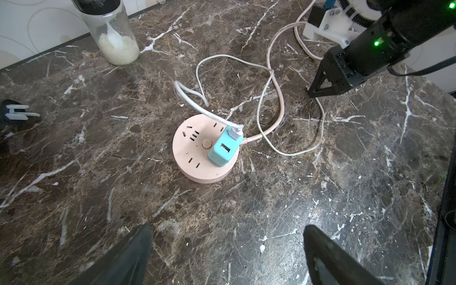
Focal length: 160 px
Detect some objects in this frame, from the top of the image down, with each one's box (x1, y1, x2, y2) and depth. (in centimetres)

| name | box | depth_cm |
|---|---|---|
| glass jar | [73, 0, 140, 65] | 26.0 |
| pink round power strip | [172, 114, 239, 184] | 24.1 |
| blue usb charger | [208, 126, 244, 167] | 19.4 |

